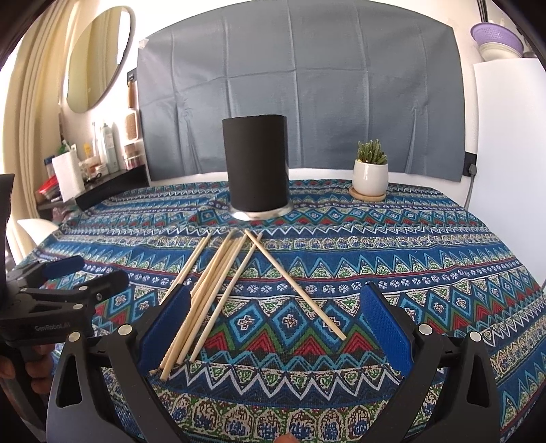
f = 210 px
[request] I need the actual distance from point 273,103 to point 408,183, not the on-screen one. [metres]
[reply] about 0.488 m
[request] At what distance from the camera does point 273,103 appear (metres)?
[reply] about 0.535 m
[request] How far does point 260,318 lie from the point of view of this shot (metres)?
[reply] about 0.165 m
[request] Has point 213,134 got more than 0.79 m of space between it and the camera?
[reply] no
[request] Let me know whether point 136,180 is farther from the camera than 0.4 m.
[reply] yes
